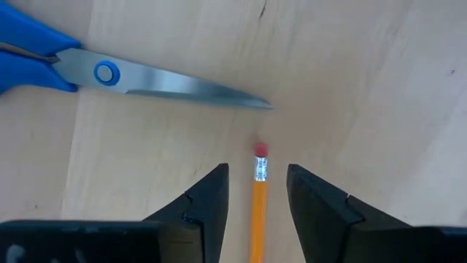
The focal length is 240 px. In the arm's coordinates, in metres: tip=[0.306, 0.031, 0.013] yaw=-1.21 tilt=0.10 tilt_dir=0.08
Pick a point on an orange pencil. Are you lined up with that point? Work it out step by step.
Orange pencil: at (257, 208)
Going straight down, the gripper lands at: (253, 161)
Gap right in the image ≈ 0.003 m
Gap up in the image ≈ -0.029 m
Image right, in the arm's axes = (cos(yaw), sin(yaw)) = (cos(-1.21), sin(-1.21)) = (0.353, -0.936)
Image up, in the arm's axes = (-sin(yaw), cos(yaw)) = (0.936, 0.353)
Move = gap right · image right + gap up · image up = 0.003 · (0.353, -0.936) + (-0.029) · (0.936, 0.353) = (-0.026, -0.013) m
Target = tip + move = (0.306, 0.031) + (-0.026, -0.013) = (0.280, 0.018) m
Length of the move = √((-0.026)² + (-0.013)²) = 0.029 m
Lined up (within 0.02 m)? 0.029 ≥ 0.02, so no
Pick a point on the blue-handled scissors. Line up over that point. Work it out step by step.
Blue-handled scissors: at (146, 73)
Going straight down, the gripper lands at: (253, 161)
Gap right in the image ≈ -0.051 m
Gap up in the image ≈ 0.046 m
Image right, in the arm's axes = (cos(yaw), sin(yaw)) = (cos(-1.21), sin(-1.21)) = (0.353, -0.936)
Image up, in the arm's axes = (-sin(yaw), cos(yaw)) = (0.936, 0.353)
Move = gap right · image right + gap up · image up = -0.051 · (0.353, -0.936) + 0.046 · (0.936, 0.353) = (0.025, 0.064) m
Target = tip + move = (0.306, 0.031) + (0.025, 0.064) = (0.331, 0.095) m
Length of the move = √(0.025² + 0.064²) = 0.069 m
Lined up already (within 0.02 m)? 0.069 ≥ 0.02, so no
